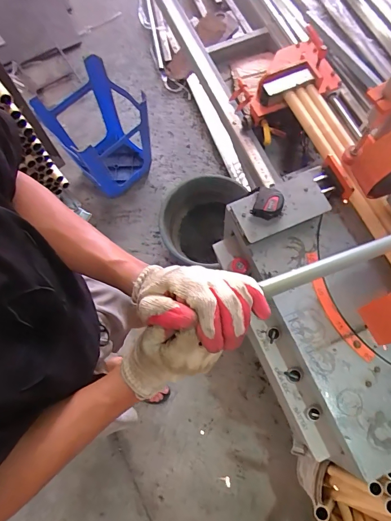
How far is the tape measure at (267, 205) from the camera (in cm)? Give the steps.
Edge pixels: (273, 186), (262, 219)
Real size ≈ 7.6 cm
Size in the image = √((273 − 262)² + (219 − 186)²) = 35 px
Focal length ≈ 360 px
Depth = focal length × real size / size in the image = 360 × 7.6 / 35 = 78.2 cm
